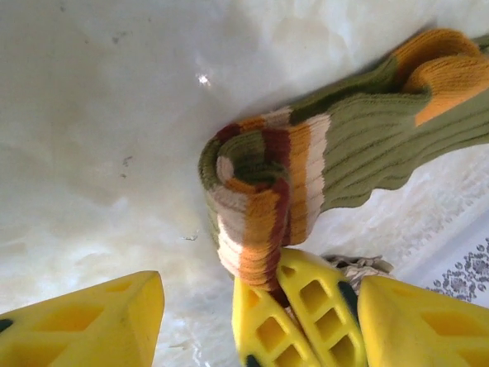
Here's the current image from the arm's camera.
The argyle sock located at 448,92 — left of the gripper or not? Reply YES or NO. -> NO
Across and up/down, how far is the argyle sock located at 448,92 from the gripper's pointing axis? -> 7.8 cm to the right; 4.3 cm up
